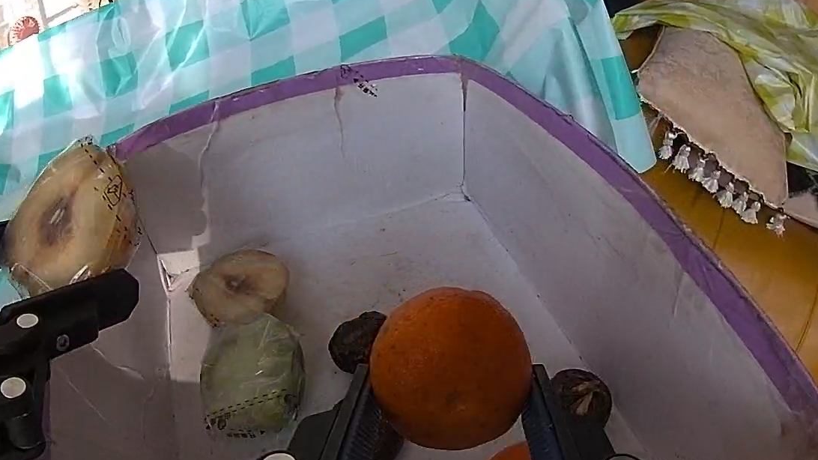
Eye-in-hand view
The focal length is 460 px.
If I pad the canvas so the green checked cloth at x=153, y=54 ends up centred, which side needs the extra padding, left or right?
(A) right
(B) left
B

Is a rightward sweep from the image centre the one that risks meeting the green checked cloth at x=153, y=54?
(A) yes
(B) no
B

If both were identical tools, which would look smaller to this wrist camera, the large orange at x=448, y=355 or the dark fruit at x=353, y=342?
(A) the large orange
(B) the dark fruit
B

